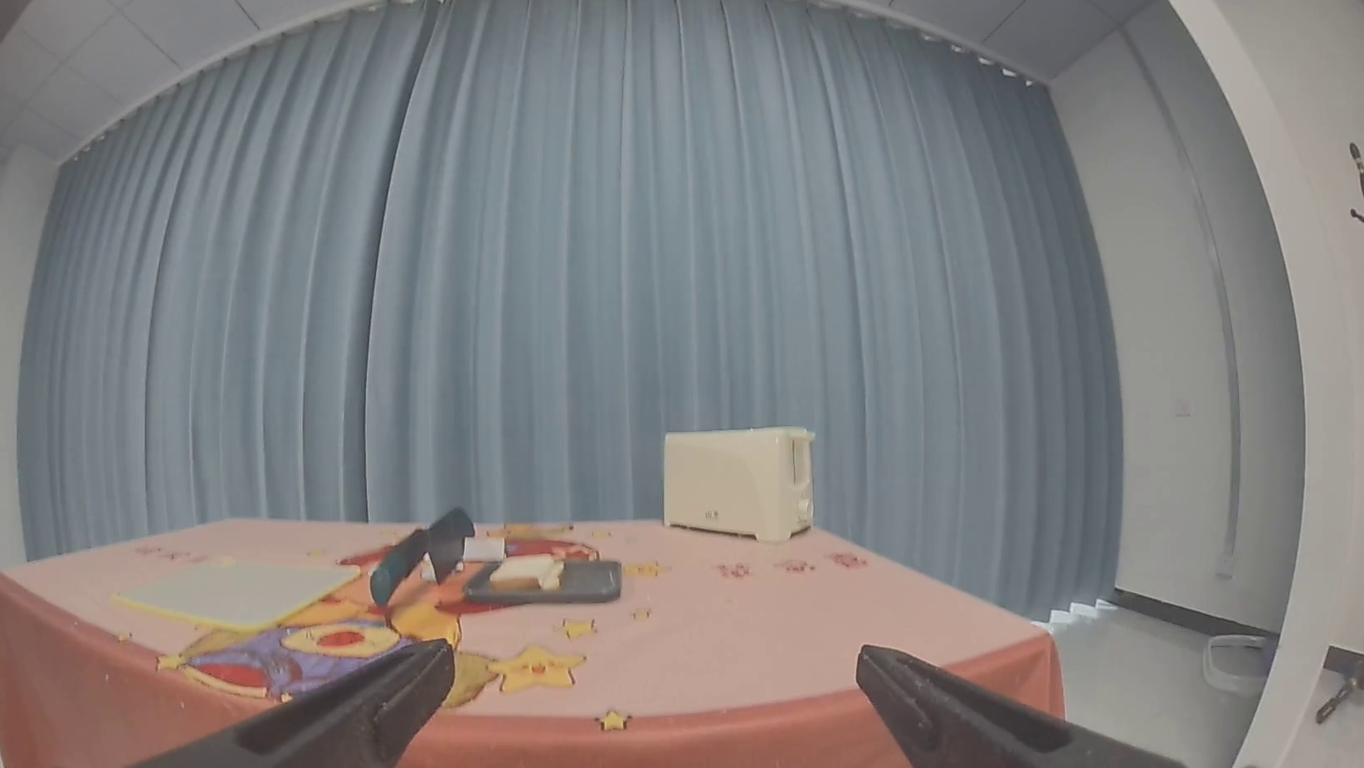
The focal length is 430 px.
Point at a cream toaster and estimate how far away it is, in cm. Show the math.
Location: (728, 480)
Opposite edges: (663, 482), (810, 485)
Size in the image = sqrt((810 - 663)^2 + (485 - 482)^2) = 147 px
True size ≈ 23.7 cm
Distance = focal length * true size / size in the image = 430 * 23.7 / 147 = 69.3 cm
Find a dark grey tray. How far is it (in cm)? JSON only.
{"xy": [589, 582], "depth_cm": 42.3}
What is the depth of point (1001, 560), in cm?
141.8
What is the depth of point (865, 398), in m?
1.352
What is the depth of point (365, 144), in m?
1.176
